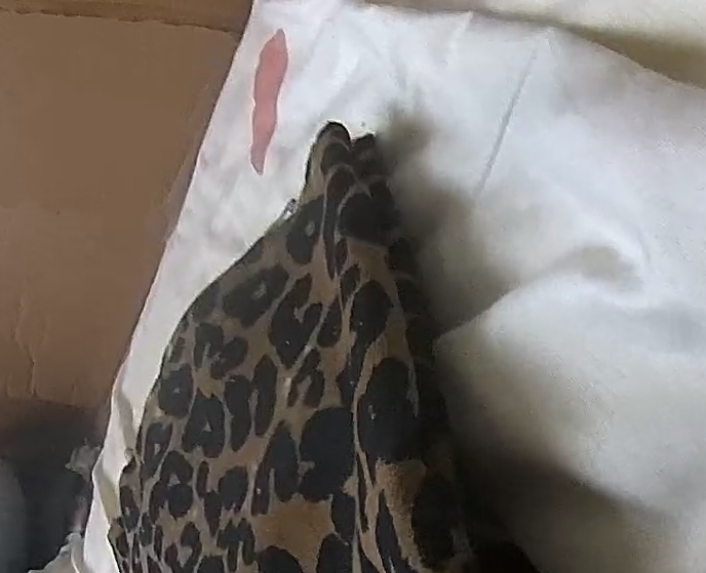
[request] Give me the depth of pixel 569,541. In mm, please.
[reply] Looks like 123 mm.
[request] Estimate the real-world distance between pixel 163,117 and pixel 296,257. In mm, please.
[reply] They're about 307 mm apart.
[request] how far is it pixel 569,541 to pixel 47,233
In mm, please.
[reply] My estimate is 545 mm.
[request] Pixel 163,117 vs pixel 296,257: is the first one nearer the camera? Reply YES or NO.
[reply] NO
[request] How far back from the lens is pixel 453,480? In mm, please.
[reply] It's roughly 130 mm from the lens.
